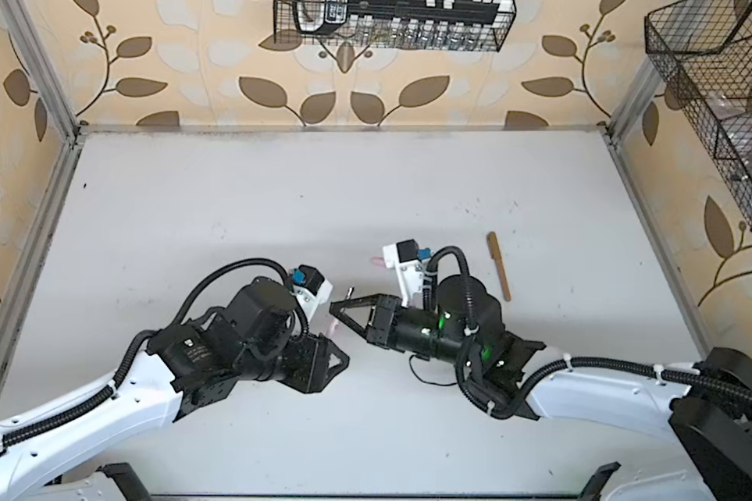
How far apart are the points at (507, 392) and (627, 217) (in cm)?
62.3
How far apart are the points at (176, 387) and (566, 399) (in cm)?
38.0
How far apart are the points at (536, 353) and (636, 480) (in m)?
0.16
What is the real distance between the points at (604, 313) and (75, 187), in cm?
99.4
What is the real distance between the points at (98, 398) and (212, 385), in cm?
11.4
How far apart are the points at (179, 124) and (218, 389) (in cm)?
78.2
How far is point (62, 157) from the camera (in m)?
1.25
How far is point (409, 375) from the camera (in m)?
0.73
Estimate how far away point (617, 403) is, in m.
0.52
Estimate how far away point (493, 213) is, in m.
1.08
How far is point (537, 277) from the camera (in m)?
0.99
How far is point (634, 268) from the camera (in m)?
1.01
